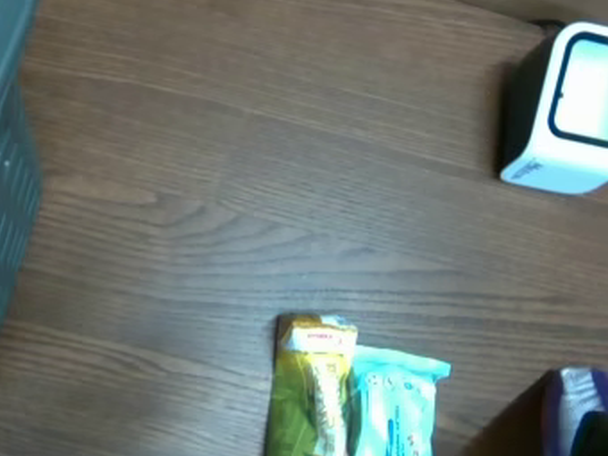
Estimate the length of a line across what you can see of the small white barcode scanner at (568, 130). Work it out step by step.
Physical span ≈ 13.9 cm
Edge pixels: (554, 191), (593, 23)
Span in pixels = √((593 - 554)² + (191 - 23)²) = 172 px
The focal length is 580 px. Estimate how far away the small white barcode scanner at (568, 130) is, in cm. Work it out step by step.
Depth = focal length × physical span / span in pixels = 580 × 13.9 / 172 = 46.9 cm
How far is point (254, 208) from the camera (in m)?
0.483
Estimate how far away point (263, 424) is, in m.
0.455
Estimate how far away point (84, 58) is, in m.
0.482
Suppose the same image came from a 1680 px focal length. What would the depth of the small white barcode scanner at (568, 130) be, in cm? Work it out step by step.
Depth = focal length × physical span / span in pixels = 1680 × 13.9 / 172 = 135.8 cm
